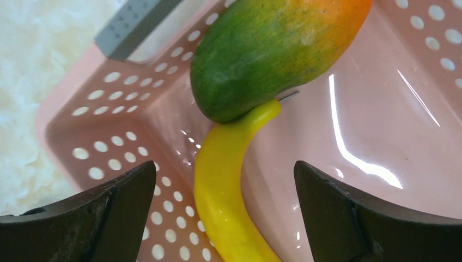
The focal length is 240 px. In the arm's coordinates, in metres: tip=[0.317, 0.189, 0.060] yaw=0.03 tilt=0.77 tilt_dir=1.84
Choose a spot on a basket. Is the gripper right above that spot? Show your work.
Basket: at (369, 125)
Where the gripper would land: (227, 161)
Offset right in the image ≈ 0.097 m
Offset up in the image ≈ 0.024 m
Image right, in the arm's axes = (cos(yaw), sin(yaw)) = (cos(0.03), sin(0.03)) = (1.000, 0.030)
Image up, in the arm's axes = (-sin(yaw), cos(yaw)) = (-0.030, 1.000)
Move = offset right × image right + offset up × image up = 0.097 × (1.000, 0.030) + 0.024 × (-0.030, 1.000) = (0.096, 0.027) m
Goal = tip + move = (0.317, 0.189) + (0.096, 0.027) = (0.413, 0.216) m
Length of the move = √(0.096² + 0.027²) = 0.100 m
Lined up (within 0.02 m)? 0.100 ≥ 0.02, so no
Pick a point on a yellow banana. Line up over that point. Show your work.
Yellow banana: at (236, 238)
Where the gripper would land: (227, 161)
Offset right in the image ≈ 0.006 m
Offset up in the image ≈ -0.053 m
Image right, in the arm's axes = (cos(yaw), sin(yaw)) = (cos(0.03), sin(0.03)) = (1.000, 0.030)
Image up, in the arm's axes = (-sin(yaw), cos(yaw)) = (-0.030, 1.000)
Move = offset right × image right + offset up × image up = 0.006 × (1.000, 0.030) + (-0.053) × (-0.030, 1.000) = (0.008, -0.053) m
Goal = tip + move = (0.317, 0.189) + (0.008, -0.053) = (0.325, 0.136) m
Length of the move = √(0.008² + (-0.053)²) = 0.054 m
Lined up before moving (within 0.02 m)? 0.054 ≥ 0.02, so no
